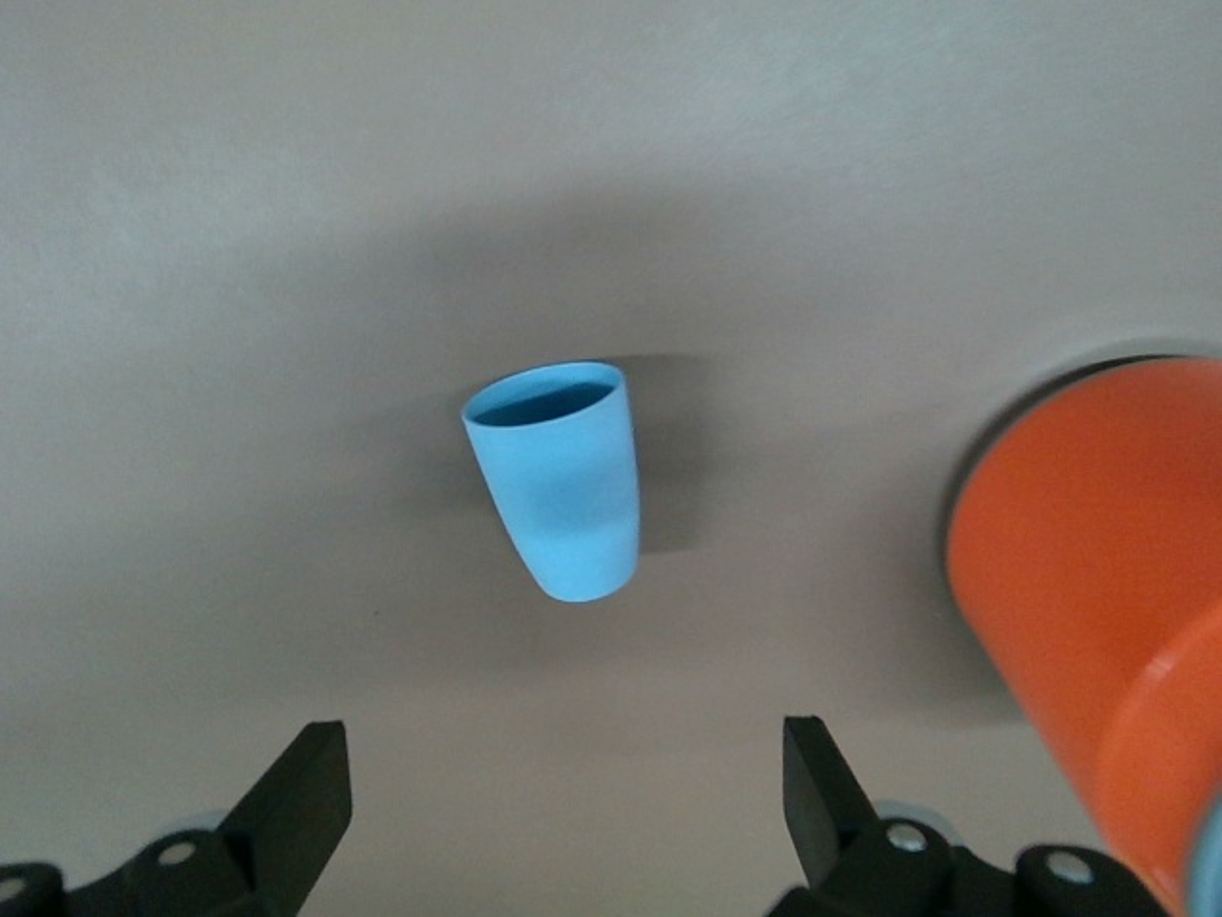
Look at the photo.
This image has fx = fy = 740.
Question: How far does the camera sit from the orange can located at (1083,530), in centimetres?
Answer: It's 28.1 cm away.

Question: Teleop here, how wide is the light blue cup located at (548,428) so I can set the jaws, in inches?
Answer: Around 2.7 in, I'd say.

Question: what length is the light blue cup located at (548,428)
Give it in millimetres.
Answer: Maybe 120 mm.

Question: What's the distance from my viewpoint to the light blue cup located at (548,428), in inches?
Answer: That's 12.5 in.

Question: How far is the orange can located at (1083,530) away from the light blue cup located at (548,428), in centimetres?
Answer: Roughly 21.5 cm in a straight line.

